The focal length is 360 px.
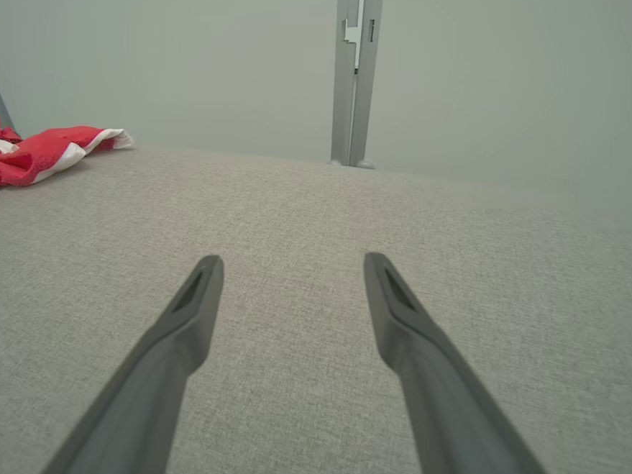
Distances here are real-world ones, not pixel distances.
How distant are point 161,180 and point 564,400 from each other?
0.390 meters

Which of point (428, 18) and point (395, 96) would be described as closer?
point (428, 18)

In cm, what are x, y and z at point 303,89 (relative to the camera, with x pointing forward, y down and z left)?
(71.7, -29.8, 2.7)

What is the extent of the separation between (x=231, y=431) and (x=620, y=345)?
0.235 metres

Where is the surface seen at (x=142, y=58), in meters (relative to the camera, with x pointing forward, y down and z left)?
(0.758, -0.404, 0.392)

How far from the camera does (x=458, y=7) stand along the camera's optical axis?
0.591 m

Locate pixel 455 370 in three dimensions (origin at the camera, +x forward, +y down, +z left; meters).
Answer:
(0.072, 0.026, -0.027)

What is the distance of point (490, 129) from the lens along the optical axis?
682 mm

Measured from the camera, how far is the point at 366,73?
681 millimetres

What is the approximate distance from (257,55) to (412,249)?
0.587 meters

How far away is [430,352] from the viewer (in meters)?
0.076

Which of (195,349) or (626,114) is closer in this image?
(195,349)

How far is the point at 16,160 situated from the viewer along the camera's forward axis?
36.5cm

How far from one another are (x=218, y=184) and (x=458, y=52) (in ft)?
1.643

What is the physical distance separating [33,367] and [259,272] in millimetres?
154

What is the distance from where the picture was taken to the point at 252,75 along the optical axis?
72.5 cm

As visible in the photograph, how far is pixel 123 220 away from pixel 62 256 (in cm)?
6.1

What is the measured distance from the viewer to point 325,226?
0.313 meters

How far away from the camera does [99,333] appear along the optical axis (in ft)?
0.701

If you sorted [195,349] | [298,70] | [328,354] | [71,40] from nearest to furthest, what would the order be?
[195,349], [328,354], [298,70], [71,40]

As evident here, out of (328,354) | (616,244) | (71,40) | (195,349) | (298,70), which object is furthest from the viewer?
(71,40)

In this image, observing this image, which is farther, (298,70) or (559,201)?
(298,70)

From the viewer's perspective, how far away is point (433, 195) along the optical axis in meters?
0.383
